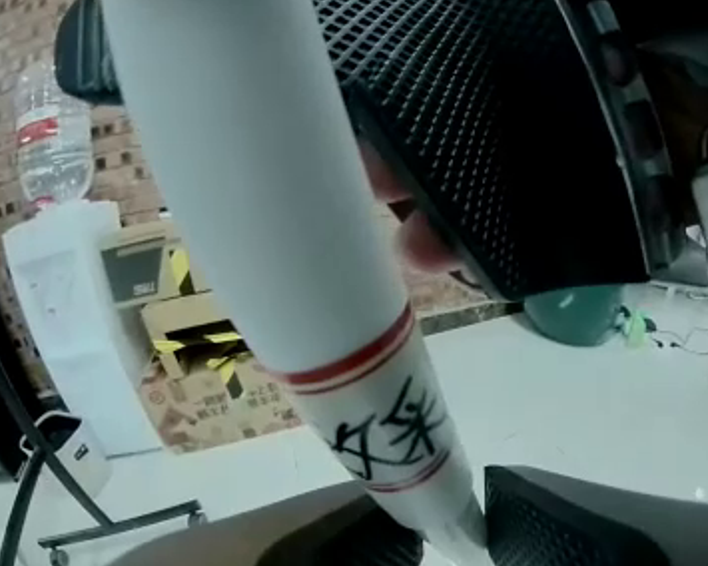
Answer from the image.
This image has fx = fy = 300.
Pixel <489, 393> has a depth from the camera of 1073mm.
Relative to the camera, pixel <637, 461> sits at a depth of 584mm.
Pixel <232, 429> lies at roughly 1001mm from the camera.
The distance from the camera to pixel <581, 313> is 1147mm.
